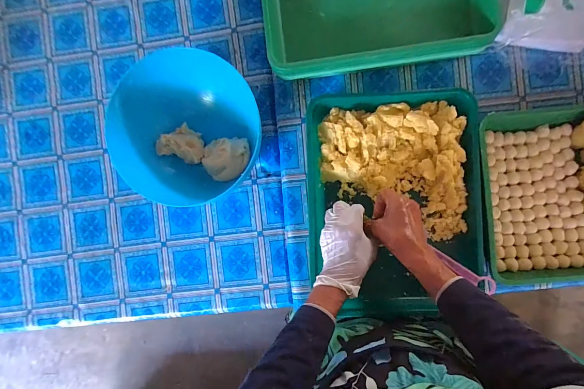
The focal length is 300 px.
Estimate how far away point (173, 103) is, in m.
0.463
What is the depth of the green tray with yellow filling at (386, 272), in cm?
49.7
